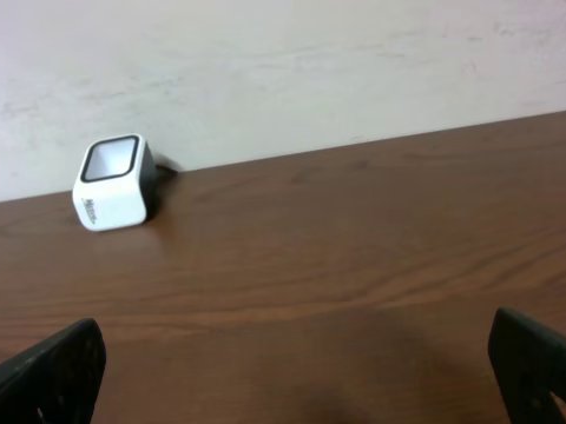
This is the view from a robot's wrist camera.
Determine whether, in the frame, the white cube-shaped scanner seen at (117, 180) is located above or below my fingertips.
above
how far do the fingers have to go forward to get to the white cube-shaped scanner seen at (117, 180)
36.9 centimeters
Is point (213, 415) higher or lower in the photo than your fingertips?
lower
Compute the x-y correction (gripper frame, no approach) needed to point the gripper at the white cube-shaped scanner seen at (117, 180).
left 21.3 centimeters, down 9.1 centimeters
